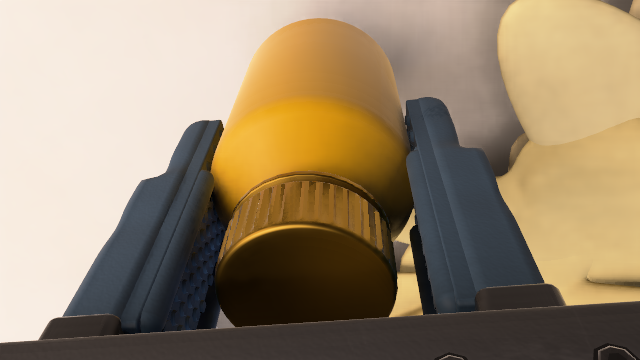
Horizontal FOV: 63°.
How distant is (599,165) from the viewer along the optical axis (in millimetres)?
194

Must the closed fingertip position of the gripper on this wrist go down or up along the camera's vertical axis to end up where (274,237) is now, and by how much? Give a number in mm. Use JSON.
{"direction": "down", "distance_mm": 19}

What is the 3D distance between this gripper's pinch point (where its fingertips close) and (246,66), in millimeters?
88

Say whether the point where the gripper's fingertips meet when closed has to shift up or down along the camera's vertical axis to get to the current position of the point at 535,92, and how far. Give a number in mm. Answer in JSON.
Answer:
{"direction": "up", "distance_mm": 23}

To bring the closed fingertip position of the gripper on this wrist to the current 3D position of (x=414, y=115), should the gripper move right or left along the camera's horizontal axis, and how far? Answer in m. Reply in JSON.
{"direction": "right", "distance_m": 0.025}

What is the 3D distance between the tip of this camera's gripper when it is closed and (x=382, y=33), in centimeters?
8.5

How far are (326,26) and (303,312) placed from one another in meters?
0.093

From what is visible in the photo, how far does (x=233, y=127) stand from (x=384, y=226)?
43 mm

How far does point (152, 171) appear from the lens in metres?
0.256

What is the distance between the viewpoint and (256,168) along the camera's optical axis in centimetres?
11.5

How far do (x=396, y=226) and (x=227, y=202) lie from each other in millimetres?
41

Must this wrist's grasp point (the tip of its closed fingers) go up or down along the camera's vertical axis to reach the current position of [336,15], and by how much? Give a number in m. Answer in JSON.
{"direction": "up", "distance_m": 0.058}

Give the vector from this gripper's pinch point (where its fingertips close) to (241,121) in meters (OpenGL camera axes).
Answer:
(-0.018, 0.005, 0.033)

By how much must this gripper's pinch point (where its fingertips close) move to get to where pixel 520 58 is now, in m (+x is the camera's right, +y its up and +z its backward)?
(0.070, 0.034, -0.028)

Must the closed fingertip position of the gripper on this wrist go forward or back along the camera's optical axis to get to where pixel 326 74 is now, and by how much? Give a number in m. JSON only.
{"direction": "back", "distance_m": 0.025}

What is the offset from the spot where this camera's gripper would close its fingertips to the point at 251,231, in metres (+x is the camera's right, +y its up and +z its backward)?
(-0.012, -0.018, 0.059)

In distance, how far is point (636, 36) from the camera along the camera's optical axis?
178 mm

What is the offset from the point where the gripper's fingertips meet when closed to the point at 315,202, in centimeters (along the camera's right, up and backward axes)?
(0.0, -1.2, 5.5)

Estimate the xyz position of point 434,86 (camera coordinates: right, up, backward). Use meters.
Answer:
(0.050, 0.041, -0.228)

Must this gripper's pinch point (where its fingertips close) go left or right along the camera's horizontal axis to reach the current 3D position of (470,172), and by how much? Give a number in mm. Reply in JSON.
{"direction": "right", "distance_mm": 32}
